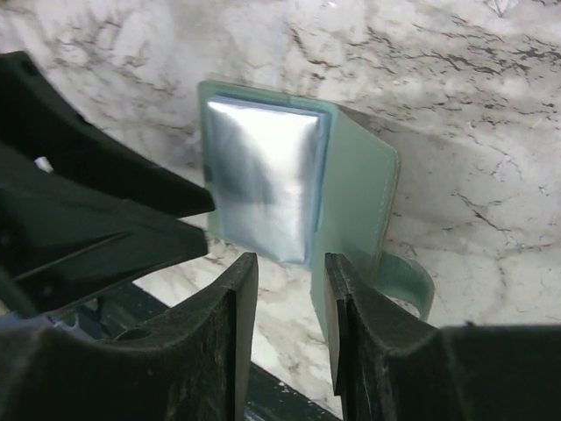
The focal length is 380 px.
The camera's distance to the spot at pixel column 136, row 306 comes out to 0.379 meters.
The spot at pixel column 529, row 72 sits 0.139 meters from the camera.
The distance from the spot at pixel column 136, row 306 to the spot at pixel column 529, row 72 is 0.367 meters.
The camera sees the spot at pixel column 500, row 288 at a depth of 0.176 meters.
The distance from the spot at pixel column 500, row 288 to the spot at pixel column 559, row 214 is 0.045 meters.
